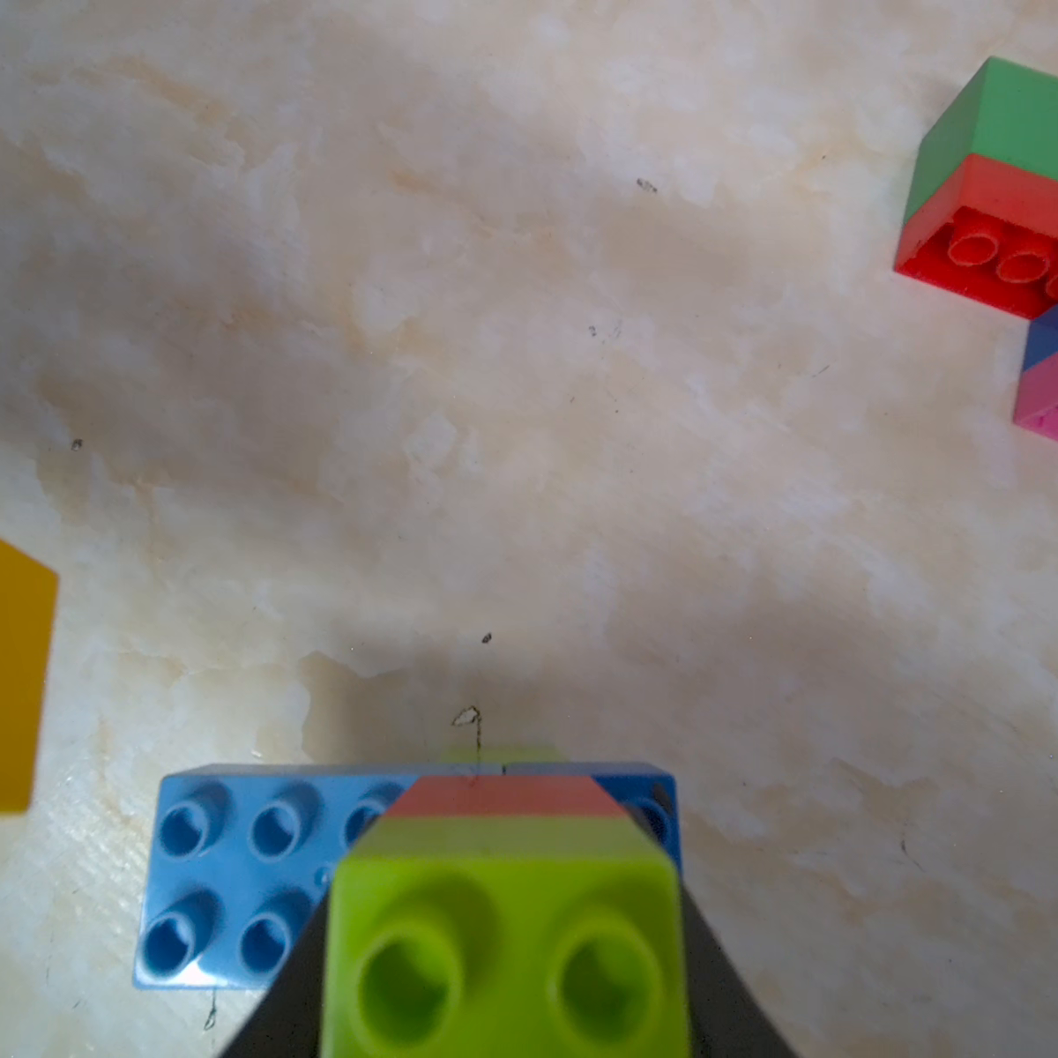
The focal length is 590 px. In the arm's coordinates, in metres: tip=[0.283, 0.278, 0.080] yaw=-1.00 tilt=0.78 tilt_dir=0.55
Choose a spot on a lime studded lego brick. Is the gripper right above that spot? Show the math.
Lime studded lego brick: pixel (506, 945)
Going straight down, the gripper lands at: (504, 793)
Gap right in the image ~ -0.002 m
Gap up in the image ~ 0.001 m
Image right, in the arm's axes = (cos(yaw), sin(yaw)) = (cos(-1.00), sin(-1.00)) = (0.540, -0.841)
Image up, in the arm's axes = (-sin(yaw), cos(yaw)) = (0.841, 0.540)
Move = gap right * image right + gap up * image up = -0.002 * (0.540, -0.841) + 0.001 * (0.841, 0.540) = (0.000, 0.002) m
Target = tip + move = (0.283, 0.278) + (0.000, 0.002) = (0.283, 0.280) m
Length of the move = sqrt(0.000**2 + 0.002**2) = 0.002 m
Lined up (within 0.02 m)? 0.002 < 0.02, so yes
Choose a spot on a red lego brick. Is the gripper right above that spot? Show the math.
Red lego brick: pixel (1012, 236)
Going straight down, the gripper lands at: (504, 793)
Gap right in the image ~ 0.156 m
Gap up in the image ~ 0.150 m
Image right, in the arm's axes = (cos(yaw), sin(yaw)) = (cos(-1.00), sin(-1.00)) = (0.540, -0.841)
Image up, in the arm's axes = (-sin(yaw), cos(yaw)) = (0.841, 0.540)
Move = gap right * image right + gap up * image up = 0.156 * (0.540, -0.841) + 0.150 * (0.841, 0.540) = (0.210, -0.050) m
Target = tip + move = (0.283, 0.278) + (0.210, -0.050) = (0.493, 0.228) m
Length of the move = sqrt(0.210**2 + (-0.050)**2) = 0.216 m
Lined up (within 0.02 m)? 0.216 >= 0.02, so no
